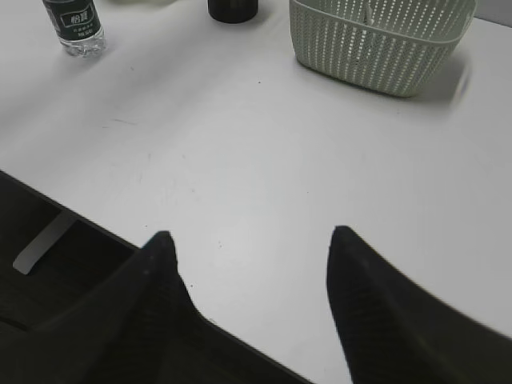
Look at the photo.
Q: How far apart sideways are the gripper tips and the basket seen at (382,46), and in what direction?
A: 15.0 cm to the right
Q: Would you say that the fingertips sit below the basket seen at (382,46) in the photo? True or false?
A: True
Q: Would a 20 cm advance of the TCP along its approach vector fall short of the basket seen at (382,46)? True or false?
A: True
